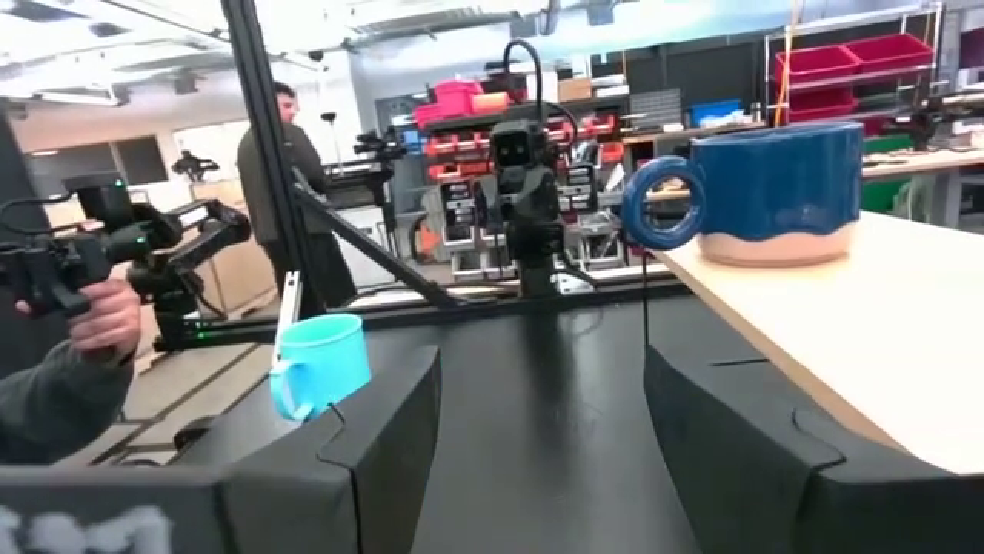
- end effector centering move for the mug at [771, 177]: Right by 0.16 m / up by 0.01 m
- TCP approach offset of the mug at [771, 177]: 0.22 m
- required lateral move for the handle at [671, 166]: Right
